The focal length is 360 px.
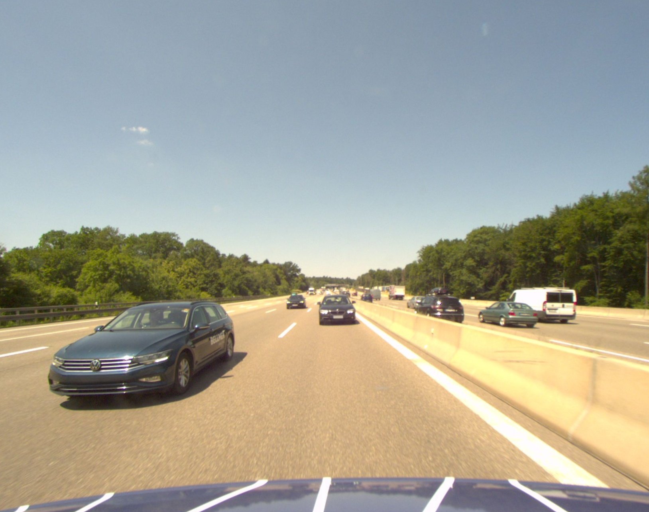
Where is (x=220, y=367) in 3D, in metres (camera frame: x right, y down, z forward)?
(-2.42, 2.62, 8.20)

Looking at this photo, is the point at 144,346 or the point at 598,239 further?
the point at 598,239

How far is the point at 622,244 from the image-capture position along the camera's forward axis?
6367 centimetres

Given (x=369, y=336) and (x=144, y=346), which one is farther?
(x=369, y=336)

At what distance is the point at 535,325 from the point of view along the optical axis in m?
16.0

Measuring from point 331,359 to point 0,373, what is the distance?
7723mm

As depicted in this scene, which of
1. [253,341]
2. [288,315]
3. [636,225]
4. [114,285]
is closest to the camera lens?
[253,341]

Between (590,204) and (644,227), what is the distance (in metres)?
17.6

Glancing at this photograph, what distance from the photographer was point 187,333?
6.30m

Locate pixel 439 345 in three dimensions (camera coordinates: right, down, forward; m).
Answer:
(2.57, 2.03, 7.90)

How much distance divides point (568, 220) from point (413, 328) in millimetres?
76094

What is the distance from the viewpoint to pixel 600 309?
19.8 metres

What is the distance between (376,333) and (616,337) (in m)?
11.0

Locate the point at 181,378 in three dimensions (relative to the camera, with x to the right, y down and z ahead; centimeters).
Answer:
(-224, 193, 549)

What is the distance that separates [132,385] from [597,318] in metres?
23.3

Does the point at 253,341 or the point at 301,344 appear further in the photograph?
the point at 253,341

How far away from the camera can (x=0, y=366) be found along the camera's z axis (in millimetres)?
9185

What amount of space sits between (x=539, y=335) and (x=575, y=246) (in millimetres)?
70302

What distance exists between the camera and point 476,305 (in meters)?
17.1

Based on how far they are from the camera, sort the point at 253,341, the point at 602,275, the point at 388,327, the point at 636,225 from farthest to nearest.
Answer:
the point at 602,275 > the point at 636,225 > the point at 388,327 > the point at 253,341

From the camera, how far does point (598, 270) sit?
257 feet

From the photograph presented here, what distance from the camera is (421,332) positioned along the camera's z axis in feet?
30.9

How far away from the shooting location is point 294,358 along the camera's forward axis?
907 cm
